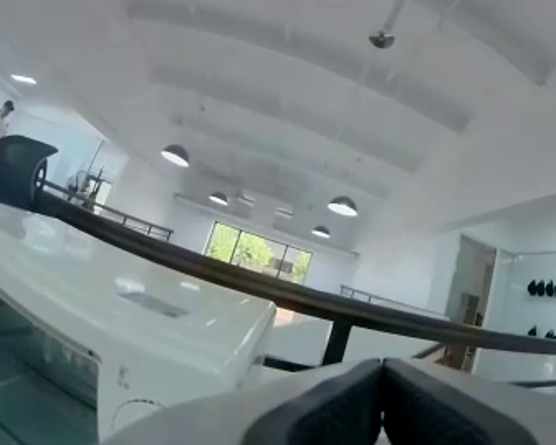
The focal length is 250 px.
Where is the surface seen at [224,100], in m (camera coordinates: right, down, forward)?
(-0.995, -2.038, 4.259)

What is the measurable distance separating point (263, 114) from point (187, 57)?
1567 millimetres

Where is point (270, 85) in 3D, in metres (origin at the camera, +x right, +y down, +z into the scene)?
(-0.223, -2.134, 3.827)

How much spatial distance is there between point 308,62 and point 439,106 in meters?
1.86

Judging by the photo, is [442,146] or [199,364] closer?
[199,364]

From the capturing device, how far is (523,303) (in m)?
2.46

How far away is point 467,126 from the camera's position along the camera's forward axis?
272.1cm

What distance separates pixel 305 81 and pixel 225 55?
1262 mm

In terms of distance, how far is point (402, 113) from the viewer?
315.0 cm

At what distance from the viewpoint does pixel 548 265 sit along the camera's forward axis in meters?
2.21

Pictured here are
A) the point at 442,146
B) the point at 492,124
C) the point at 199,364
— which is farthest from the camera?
the point at 442,146

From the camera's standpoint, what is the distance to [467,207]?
91.30 inches

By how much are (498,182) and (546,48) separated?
1.53 m

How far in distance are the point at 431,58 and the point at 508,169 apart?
1.57 meters

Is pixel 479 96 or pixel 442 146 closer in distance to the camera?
pixel 479 96

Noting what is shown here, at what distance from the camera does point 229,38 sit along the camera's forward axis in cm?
323.3

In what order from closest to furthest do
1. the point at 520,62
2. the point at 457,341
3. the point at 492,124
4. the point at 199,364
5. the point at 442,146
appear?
the point at 199,364
the point at 457,341
the point at 520,62
the point at 492,124
the point at 442,146

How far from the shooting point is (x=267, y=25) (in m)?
2.90

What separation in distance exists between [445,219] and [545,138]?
5.303 feet

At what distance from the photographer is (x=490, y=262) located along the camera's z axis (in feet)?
10.38

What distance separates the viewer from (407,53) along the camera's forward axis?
7.620ft

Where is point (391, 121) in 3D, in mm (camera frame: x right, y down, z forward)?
(1616, -1588, 3394)

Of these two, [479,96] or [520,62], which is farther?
[479,96]
